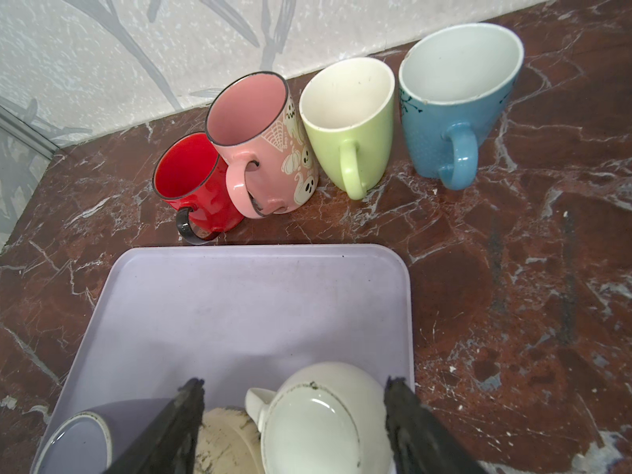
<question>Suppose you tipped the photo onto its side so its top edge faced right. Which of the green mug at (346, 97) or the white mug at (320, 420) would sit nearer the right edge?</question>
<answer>The green mug.</answer>
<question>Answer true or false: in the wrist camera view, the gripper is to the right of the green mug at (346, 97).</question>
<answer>False.</answer>
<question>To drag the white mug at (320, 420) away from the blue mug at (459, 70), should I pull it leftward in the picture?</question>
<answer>Yes.</answer>
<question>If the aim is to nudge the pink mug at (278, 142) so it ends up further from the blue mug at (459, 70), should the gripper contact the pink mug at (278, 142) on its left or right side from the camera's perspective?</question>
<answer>Right.</answer>
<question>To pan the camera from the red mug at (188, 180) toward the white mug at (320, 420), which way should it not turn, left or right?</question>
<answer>Left.</answer>
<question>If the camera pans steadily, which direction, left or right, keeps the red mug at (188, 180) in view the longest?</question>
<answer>Left.</answer>
